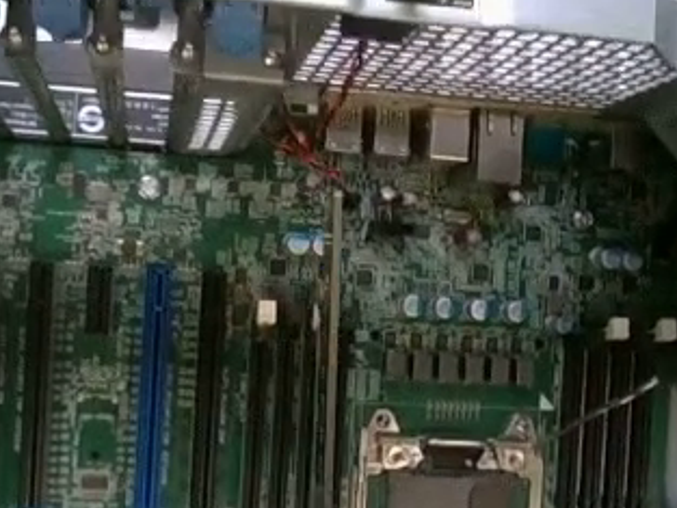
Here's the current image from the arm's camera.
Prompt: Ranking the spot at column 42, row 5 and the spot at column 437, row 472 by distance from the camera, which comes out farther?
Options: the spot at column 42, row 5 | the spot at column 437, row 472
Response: the spot at column 437, row 472

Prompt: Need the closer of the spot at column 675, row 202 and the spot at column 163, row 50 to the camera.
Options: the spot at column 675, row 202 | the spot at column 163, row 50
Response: the spot at column 163, row 50

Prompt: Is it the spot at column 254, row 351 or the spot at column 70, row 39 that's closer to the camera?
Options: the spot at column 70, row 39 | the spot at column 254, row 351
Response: the spot at column 70, row 39

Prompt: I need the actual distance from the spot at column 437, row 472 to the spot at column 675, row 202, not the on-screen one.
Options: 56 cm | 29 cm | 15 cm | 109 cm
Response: 15 cm

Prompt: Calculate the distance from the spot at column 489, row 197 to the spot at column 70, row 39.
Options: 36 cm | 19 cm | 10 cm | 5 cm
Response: 19 cm

